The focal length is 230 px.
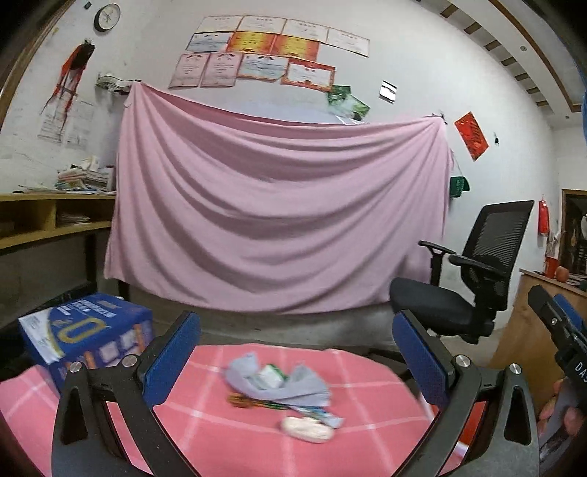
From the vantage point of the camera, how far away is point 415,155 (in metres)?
1.035

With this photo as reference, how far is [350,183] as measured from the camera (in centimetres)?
102.1

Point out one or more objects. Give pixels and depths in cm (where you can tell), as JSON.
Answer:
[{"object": "grey crumpled cloth", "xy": [290, 383], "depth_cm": 24.4}, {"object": "pink checked table", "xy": [367, 433], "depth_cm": 18.3}, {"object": "black office chair", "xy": [473, 290]}, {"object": "small green-white carton", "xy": [270, 376], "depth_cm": 27.8}, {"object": "pink sheet", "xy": [279, 217], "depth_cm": 98.6}, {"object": "tube", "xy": [319, 414], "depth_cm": 21.8}]

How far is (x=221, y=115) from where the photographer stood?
2.886ft

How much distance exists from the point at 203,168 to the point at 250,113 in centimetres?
36.1

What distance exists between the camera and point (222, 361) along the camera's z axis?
299 mm

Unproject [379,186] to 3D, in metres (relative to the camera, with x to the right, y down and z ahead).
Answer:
(0.422, -0.307, 1.033)

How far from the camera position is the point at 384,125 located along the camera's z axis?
100.1 cm

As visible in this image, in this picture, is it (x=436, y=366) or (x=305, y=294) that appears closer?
(x=436, y=366)

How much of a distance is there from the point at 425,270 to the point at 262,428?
47.04 inches

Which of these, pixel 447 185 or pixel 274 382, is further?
pixel 447 185

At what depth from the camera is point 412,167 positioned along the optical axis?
104.1cm

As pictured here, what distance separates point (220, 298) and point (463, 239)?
4.978ft

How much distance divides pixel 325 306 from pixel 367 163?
74.6 centimetres

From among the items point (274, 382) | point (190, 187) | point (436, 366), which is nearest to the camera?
point (436, 366)

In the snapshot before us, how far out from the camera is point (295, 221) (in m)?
1.005

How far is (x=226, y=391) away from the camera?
0.236 metres

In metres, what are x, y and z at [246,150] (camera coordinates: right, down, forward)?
(-0.213, -0.435, 0.930)
